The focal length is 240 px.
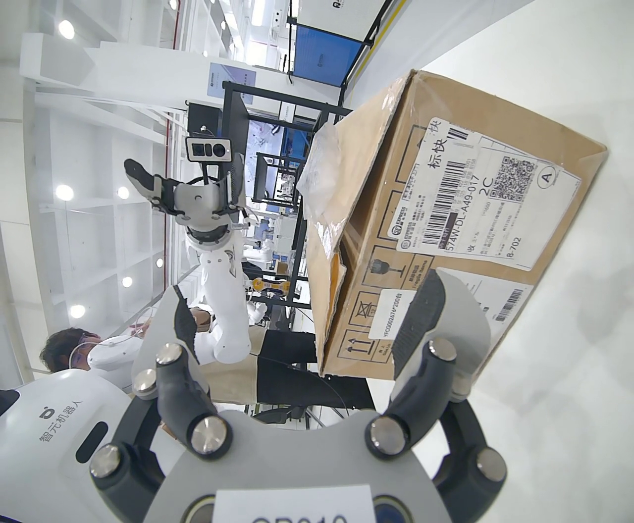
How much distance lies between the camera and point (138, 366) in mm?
77

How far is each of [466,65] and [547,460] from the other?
45.3 centimetres

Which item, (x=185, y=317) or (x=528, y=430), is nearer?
(x=185, y=317)

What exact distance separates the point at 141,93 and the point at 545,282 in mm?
4338

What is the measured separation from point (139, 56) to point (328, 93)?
2.58 m

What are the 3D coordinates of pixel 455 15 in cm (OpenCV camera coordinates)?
(88.0, -150.9, 132.3)

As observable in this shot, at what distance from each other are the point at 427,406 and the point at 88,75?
4.67 metres

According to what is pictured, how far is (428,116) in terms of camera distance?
13.8cm

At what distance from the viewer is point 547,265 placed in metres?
0.19

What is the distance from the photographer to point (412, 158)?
0.486 feet

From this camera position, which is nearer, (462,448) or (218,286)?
(462,448)

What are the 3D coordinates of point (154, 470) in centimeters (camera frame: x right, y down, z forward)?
(-4.2, 5.6, 6.0)

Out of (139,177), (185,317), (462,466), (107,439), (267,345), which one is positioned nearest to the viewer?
(462,466)

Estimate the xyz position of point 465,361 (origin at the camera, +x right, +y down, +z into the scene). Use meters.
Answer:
(0.048, 0.032, 0.074)

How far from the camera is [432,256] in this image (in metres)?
0.18

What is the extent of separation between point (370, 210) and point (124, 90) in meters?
4.34

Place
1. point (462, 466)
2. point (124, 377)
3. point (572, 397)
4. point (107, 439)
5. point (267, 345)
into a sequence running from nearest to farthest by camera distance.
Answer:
point (462, 466), point (572, 397), point (107, 439), point (124, 377), point (267, 345)

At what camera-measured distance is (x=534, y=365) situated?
18.7 cm

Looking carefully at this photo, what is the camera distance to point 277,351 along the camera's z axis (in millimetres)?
1030

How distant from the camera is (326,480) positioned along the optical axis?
51 millimetres

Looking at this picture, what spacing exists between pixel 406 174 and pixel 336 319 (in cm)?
12.4

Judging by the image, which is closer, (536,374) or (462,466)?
(462,466)

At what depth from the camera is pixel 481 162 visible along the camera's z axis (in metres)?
0.15
